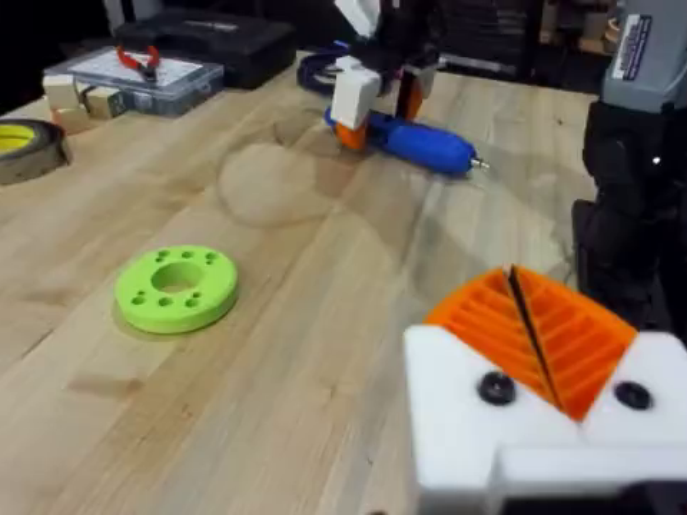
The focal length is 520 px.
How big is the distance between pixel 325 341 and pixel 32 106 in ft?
1.836

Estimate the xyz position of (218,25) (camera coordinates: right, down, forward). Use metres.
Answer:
(-0.195, -0.366, 0.843)

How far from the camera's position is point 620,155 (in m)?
0.379

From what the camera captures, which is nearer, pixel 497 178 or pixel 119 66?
pixel 497 178

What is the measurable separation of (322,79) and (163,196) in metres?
0.376

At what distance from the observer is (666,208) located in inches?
15.75

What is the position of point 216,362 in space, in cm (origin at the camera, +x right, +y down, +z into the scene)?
(-8.7, 7.3, 37.0)

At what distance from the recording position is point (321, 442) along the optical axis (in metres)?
0.320

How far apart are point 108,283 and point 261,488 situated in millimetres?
226

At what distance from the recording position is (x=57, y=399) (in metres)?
0.343

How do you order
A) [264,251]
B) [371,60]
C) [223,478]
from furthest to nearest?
[371,60], [264,251], [223,478]

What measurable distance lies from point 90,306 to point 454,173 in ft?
1.305

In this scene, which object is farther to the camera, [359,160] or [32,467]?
[359,160]

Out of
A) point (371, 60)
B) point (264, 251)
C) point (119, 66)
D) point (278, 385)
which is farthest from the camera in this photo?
point (119, 66)

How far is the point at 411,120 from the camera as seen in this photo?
0.614 metres

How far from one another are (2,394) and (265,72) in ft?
1.965

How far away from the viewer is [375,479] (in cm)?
30.1

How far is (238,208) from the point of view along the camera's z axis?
531mm

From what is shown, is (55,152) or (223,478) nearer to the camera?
(223,478)

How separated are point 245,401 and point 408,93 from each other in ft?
1.364

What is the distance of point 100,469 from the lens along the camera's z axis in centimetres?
30.6

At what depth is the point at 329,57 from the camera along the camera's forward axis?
869 millimetres

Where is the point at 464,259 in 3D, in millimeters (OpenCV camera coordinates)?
(112, 2, 473)
